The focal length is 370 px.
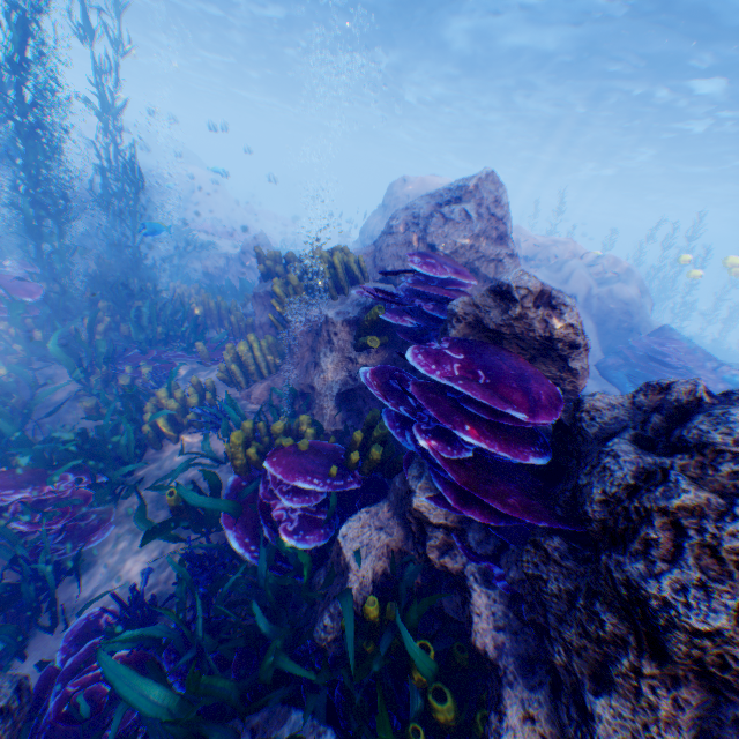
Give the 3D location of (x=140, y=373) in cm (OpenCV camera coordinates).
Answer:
(-403, 7, 650)

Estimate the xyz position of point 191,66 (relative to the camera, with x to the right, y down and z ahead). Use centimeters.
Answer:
(-1705, -2897, 3531)

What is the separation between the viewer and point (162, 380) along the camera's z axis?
20.6 ft

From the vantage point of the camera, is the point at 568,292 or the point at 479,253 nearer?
the point at 479,253

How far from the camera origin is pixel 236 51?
28391 mm

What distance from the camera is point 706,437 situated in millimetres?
1594

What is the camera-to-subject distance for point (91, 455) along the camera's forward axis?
14.5ft

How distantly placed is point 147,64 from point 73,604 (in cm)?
5232

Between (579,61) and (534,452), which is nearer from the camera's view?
(534,452)

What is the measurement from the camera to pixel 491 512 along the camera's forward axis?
238cm

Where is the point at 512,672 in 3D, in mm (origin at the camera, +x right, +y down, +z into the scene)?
(806, 1713, 2088)

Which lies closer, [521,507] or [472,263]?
[521,507]

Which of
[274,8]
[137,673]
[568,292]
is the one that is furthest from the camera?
[274,8]

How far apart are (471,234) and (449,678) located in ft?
17.6

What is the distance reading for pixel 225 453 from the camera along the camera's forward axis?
14.4 ft

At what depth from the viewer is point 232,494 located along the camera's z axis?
3971 mm

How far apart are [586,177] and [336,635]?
5402 centimetres

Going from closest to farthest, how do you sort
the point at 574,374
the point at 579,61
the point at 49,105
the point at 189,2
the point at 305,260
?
the point at 574,374 < the point at 305,260 < the point at 49,105 < the point at 579,61 < the point at 189,2

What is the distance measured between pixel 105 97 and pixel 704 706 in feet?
49.9

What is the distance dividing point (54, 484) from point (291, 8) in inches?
1028

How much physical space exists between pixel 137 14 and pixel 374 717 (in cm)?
3893

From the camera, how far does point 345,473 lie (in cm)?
350

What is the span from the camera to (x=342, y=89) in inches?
1248
